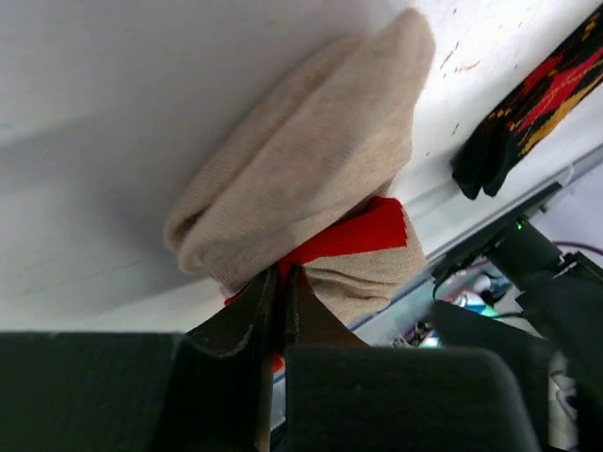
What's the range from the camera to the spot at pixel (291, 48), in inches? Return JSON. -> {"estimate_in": 3.2}
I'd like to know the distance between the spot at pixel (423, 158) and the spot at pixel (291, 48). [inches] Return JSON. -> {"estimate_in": 4.2}
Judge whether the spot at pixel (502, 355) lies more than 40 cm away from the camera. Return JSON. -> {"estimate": false}
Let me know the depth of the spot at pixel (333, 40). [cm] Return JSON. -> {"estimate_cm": 8.7}
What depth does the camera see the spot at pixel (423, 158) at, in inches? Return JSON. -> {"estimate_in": 6.7}
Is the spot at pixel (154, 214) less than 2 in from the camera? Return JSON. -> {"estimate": false}
